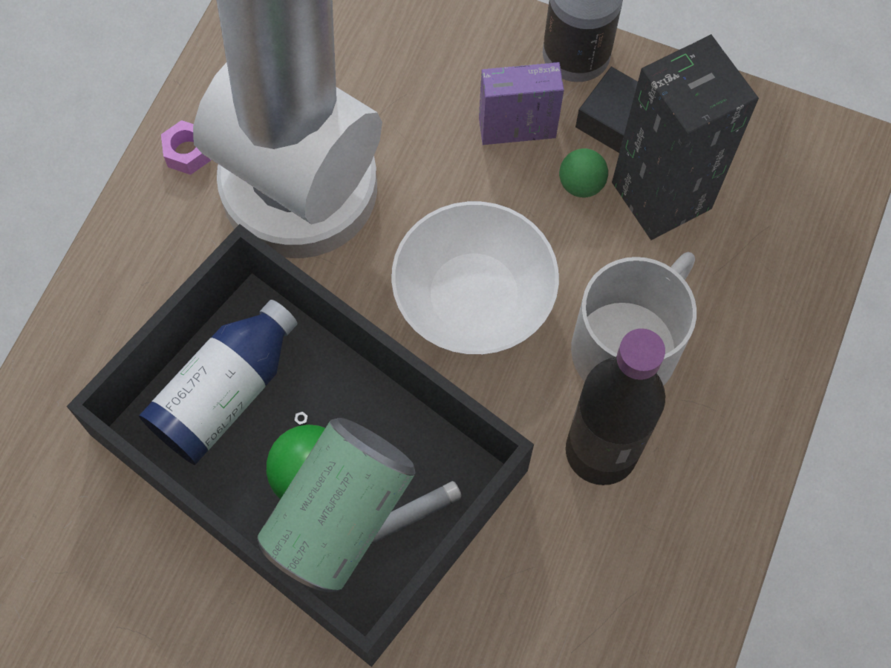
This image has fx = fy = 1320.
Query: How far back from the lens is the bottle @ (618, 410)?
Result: Approximately 92.9 cm
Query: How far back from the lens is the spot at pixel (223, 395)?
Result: Approximately 104.3 cm
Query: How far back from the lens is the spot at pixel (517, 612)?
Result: Approximately 103.8 cm
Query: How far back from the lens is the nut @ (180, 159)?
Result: Approximately 116.0 cm
